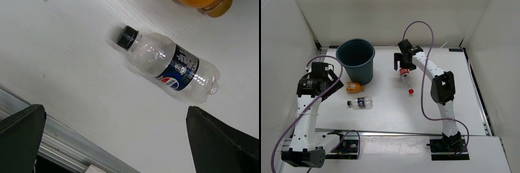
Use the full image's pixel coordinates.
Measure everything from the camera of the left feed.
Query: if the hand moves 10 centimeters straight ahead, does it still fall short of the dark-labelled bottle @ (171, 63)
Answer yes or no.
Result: Yes.
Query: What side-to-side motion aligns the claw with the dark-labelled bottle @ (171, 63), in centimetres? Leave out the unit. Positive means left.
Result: -6.7
